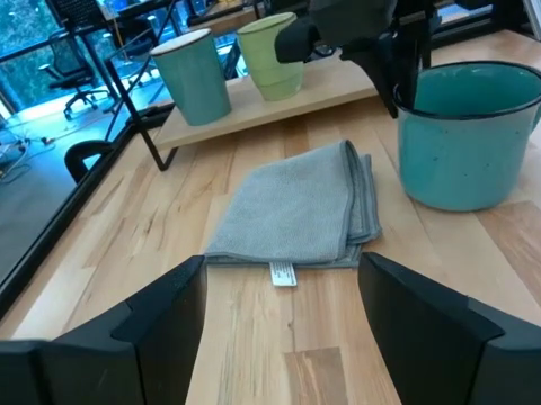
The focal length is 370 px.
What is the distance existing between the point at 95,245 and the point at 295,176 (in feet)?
0.88

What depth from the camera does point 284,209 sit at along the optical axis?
0.38 m

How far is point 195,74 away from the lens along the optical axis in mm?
513

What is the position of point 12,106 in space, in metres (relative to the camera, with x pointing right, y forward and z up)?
(-3.357, 4.525, 1.257)

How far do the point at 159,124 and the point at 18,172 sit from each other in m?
3.55

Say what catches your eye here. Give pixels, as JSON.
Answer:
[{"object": "green mug", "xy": [271, 51]}]

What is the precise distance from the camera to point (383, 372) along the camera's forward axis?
237 mm

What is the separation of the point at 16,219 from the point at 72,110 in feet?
8.38

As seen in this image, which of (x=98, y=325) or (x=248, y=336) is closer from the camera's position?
(x=98, y=325)

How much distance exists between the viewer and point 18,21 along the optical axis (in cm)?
402.4

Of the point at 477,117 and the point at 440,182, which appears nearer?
the point at 477,117

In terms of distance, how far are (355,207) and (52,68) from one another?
5155mm

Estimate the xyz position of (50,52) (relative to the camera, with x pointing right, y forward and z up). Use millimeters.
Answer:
(-2672, 4247, 1825)

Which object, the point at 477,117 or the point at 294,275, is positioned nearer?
the point at 477,117

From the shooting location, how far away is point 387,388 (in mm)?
228

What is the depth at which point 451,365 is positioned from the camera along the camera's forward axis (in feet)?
0.22

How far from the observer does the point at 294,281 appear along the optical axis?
12.38 inches

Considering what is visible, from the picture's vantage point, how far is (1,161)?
3527mm
